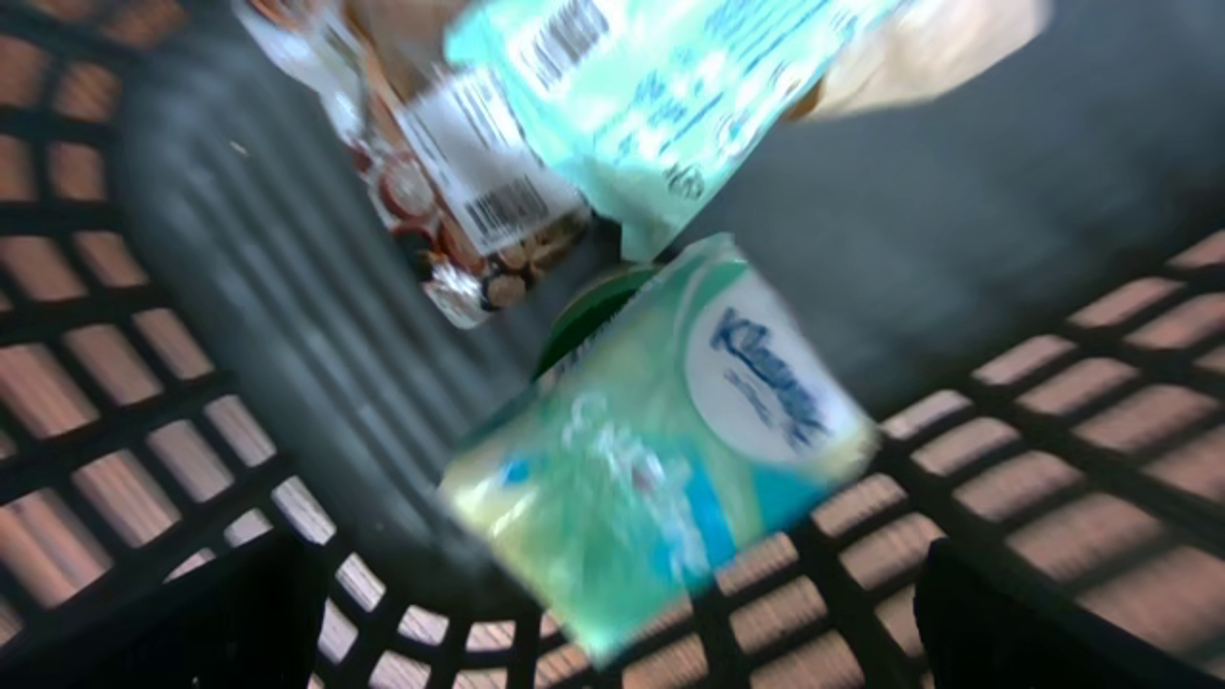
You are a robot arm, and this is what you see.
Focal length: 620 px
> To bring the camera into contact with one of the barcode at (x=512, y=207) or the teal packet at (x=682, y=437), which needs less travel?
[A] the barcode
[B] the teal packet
[B]
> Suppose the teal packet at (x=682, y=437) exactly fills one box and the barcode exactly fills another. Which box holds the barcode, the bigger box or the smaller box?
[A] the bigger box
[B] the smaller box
[B]
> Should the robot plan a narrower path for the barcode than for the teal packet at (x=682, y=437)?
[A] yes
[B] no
[A]
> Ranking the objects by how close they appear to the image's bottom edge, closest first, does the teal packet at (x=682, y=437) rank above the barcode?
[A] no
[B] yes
[B]
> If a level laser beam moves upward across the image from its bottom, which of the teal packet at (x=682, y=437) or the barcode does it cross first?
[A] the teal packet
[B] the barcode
[A]
